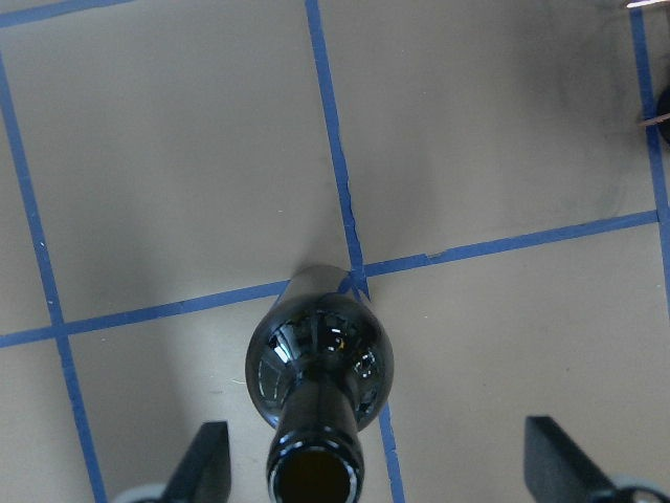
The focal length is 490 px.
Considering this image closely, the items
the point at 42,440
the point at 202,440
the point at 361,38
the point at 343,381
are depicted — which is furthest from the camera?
the point at 42,440

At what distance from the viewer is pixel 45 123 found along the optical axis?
37.2cm

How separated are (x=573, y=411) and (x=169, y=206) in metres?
0.364

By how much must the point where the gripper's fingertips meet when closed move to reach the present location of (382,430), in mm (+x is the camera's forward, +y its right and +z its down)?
(236, 25, 88)

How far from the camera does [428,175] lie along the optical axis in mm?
379

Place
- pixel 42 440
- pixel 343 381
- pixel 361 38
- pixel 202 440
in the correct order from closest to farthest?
pixel 202 440, pixel 343 381, pixel 361 38, pixel 42 440

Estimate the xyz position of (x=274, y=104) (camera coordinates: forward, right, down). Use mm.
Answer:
(373, -48, -113)

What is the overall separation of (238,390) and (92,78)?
0.267 metres

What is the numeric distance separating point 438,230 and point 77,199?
28.2 centimetres

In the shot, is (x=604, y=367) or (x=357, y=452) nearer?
(x=357, y=452)

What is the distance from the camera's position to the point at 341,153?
1.237ft

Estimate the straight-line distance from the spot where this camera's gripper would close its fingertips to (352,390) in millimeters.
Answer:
45

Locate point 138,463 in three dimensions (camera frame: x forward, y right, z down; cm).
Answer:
(39.7, -16.2, 17.3)

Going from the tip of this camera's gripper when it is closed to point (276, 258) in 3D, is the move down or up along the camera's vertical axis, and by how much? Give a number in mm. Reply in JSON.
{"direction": "up", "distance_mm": 52}

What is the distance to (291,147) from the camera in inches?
14.81

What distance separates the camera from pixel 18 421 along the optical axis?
0.393 metres

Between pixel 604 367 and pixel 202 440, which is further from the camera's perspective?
pixel 604 367

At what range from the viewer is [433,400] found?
395 mm

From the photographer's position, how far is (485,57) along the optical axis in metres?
0.372

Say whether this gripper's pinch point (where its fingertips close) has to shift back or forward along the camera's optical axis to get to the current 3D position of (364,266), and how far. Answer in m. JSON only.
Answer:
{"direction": "forward", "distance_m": 0.225}

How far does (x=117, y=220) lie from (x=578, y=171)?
36.2 centimetres

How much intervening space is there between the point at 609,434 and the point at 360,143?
31.3 centimetres

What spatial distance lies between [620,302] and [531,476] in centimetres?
30.2

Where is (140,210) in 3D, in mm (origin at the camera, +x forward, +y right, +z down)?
(379, -153, -32)

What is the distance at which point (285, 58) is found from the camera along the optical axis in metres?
0.370

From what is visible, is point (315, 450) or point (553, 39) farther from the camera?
point (553, 39)

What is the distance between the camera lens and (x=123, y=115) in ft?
1.222
